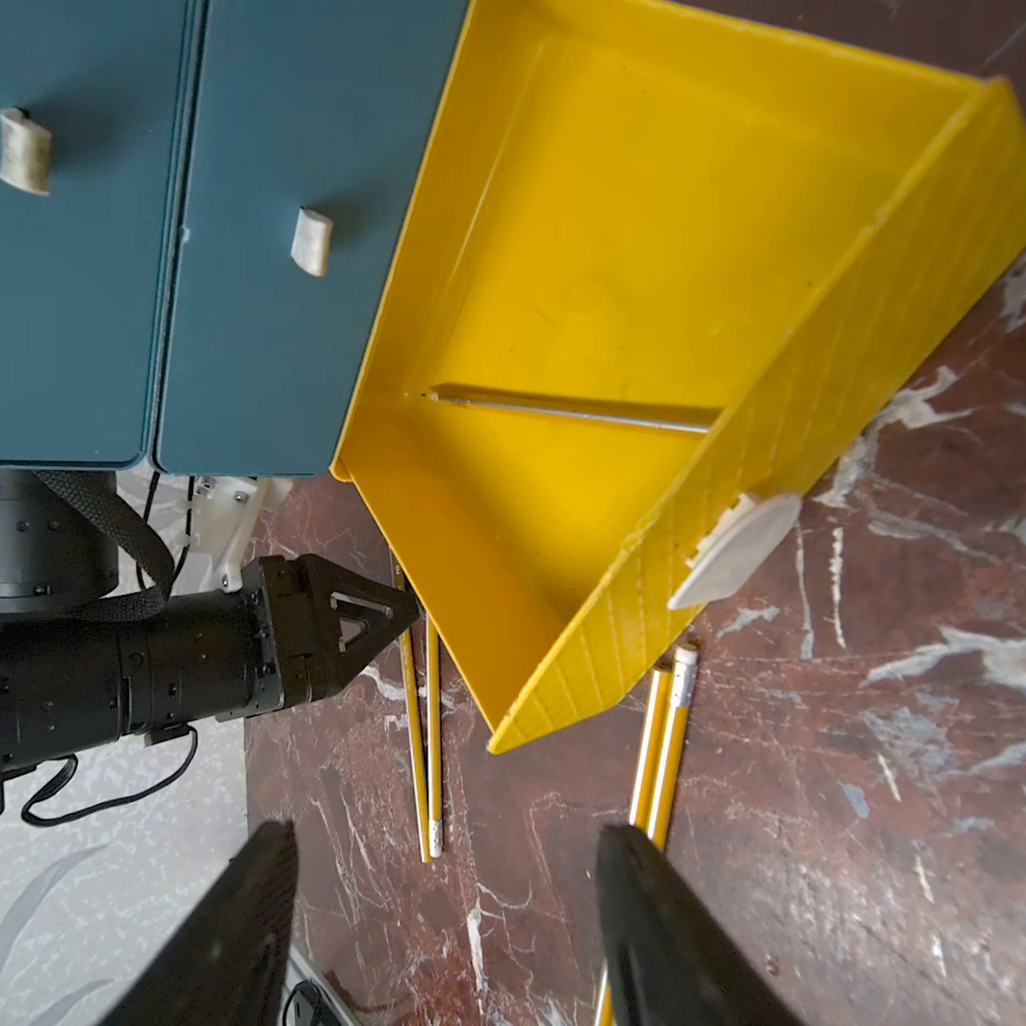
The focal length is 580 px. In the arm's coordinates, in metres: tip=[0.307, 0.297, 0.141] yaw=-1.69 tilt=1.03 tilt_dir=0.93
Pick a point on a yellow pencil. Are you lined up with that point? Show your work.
Yellow pencil: at (660, 675)
Where the gripper would land if lowered vertically: (820, 695)
Gap right in the picture ≈ -0.050 m
Gap up in the picture ≈ -0.005 m (measured in the arm's xy plane; from this camera angle, the point appears above the landing spot)
Picture right, in the arm's axes = (cos(yaw), sin(yaw)) = (cos(-1.69), sin(-1.69)) = (-0.119, -0.993)
Picture up, in the arm's axes = (-sin(yaw), cos(yaw)) = (0.993, -0.119)
Move = gap right * picture right + gap up * picture up = -0.050 * (-0.119, -0.993) + (-0.005) * (0.993, -0.119) = (0.001, 0.050) m
New position = tip + move = (0.307, 0.297) + (0.001, 0.050) = (0.308, 0.347) m
Distance to move = sqrt(0.001^2 + 0.050^2) = 0.050 m
Lined up (within 0.02 m)? 0.050 >= 0.02, so no
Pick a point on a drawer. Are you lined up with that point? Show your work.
Drawer: at (323, 76)
Where the gripper would land if lowered vertically: (820, 695)
Gap right in the picture ≈ -0.084 m
Gap up in the picture ≈ 0.168 m
Picture right, in the arm's axes = (cos(yaw), sin(yaw)) = (cos(-1.69), sin(-1.69)) = (-0.119, -0.993)
Picture up, in the arm's axes = (-sin(yaw), cos(yaw)) = (0.993, -0.119)
Move = gap right * picture right + gap up * picture up = -0.084 * (-0.119, -0.993) + 0.168 * (0.993, -0.119) = (0.177, 0.063) m
New position = tip + move = (0.307, 0.297) + (0.177, 0.063) = (0.484, 0.360) m
Distance to move = sqrt(0.177^2 + 0.063^2) = 0.188 m
Lined up (within 0.02 m)? 0.188 >= 0.02, so no
